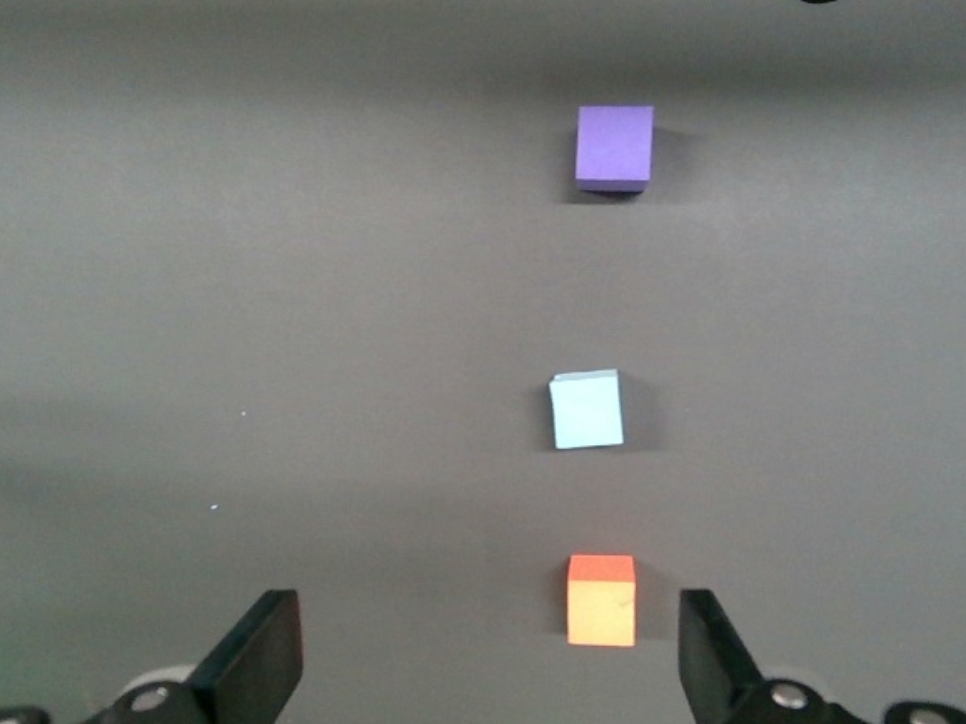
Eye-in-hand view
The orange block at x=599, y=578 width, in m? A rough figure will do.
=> Roughly 0.06 m.
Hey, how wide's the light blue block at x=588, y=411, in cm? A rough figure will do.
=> I'd put it at 6 cm.
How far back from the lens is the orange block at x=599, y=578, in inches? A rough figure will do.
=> The depth is 24 in.
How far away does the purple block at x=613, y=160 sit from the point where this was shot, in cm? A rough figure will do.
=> The depth is 54 cm.
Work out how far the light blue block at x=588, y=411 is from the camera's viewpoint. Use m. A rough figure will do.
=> Approximately 0.61 m.
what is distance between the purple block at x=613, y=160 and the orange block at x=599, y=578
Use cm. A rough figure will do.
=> Approximately 37 cm.
